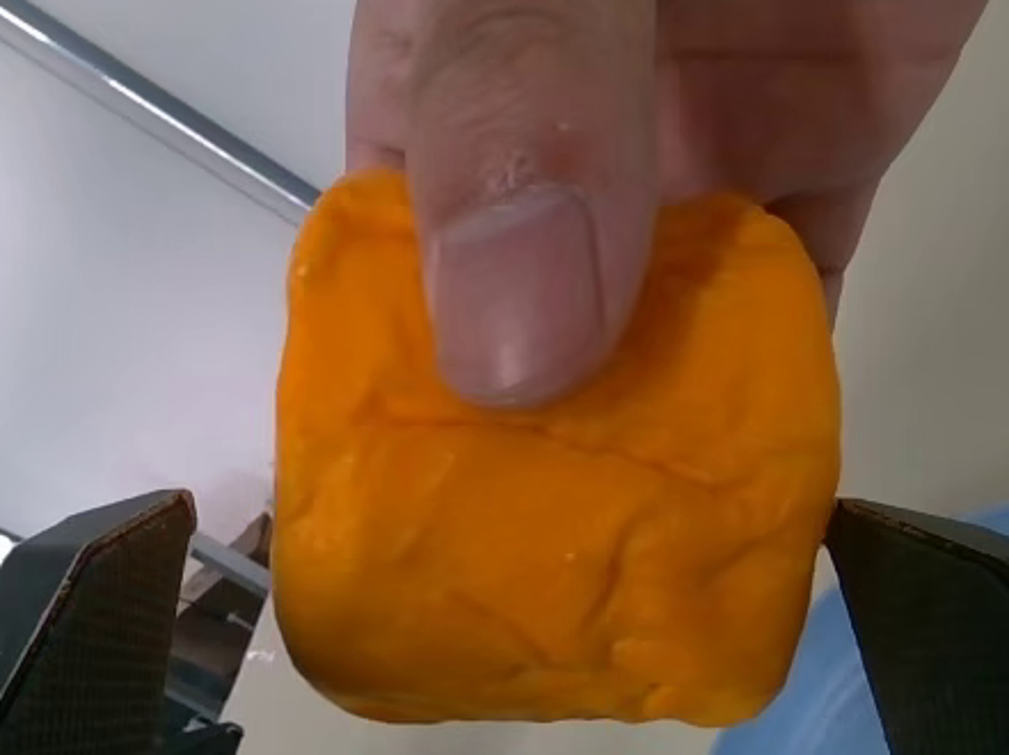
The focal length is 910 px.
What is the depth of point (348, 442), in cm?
8.7
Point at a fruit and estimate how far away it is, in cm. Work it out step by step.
Position in the image: (557, 488)
Edges: (277, 441), (837, 466)
Span in pixels = sqrt((837 - 277)^2 + (466 - 441)^2) = 561 px
Real span ≈ 5.7 cm
Depth = focal length * real span / span in pixels = 910 * 5.7 / 561 = 9.2 cm
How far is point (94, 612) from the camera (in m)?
0.08
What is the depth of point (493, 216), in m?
0.07
